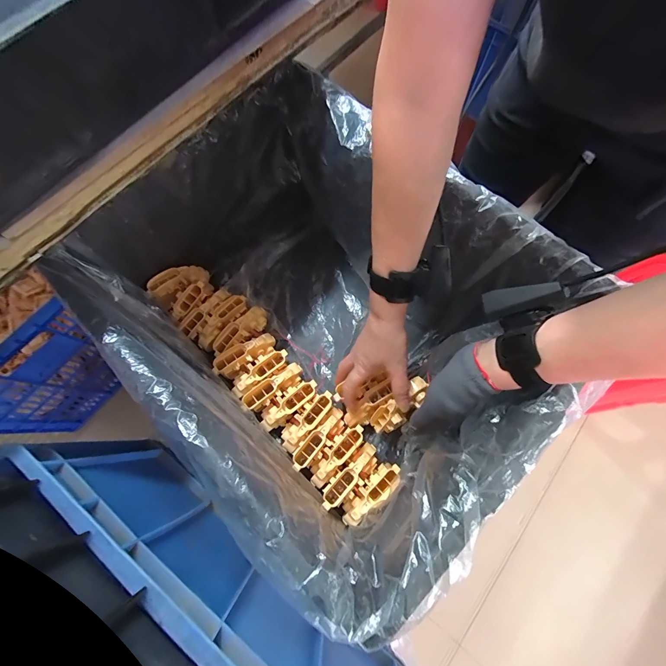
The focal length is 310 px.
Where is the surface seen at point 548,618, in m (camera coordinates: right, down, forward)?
(0.529, 0.702, 0.764)

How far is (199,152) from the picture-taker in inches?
16.29

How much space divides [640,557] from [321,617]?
1.017m

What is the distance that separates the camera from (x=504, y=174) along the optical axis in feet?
1.733

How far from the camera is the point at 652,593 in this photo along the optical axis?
0.751 meters

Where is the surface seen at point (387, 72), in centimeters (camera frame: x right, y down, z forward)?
(4.3, -20.4, 24.3)

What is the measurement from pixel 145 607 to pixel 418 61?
47.5 centimetres

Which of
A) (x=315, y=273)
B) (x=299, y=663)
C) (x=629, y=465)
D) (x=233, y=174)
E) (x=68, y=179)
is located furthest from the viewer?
(x=629, y=465)

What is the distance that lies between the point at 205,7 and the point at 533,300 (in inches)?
15.91

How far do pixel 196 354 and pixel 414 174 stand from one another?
36.6 centimetres

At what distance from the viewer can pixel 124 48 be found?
10.09 inches

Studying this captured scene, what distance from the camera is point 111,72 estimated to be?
0.852 feet

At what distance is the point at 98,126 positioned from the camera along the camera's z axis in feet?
0.909

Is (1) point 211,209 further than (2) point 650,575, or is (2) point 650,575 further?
(2) point 650,575

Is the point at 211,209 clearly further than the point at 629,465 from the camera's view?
No

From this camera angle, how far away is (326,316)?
56.2 cm

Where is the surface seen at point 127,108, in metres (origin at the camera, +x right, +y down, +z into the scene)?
(-0.192, -0.209, 0.290)

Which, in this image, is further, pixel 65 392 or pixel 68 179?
pixel 65 392

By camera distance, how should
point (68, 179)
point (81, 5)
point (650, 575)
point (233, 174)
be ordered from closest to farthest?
point (81, 5) < point (68, 179) < point (233, 174) < point (650, 575)

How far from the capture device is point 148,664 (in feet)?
0.737

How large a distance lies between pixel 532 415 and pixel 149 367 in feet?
1.206

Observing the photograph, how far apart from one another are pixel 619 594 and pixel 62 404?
5.038 ft

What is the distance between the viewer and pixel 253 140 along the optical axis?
0.450 metres
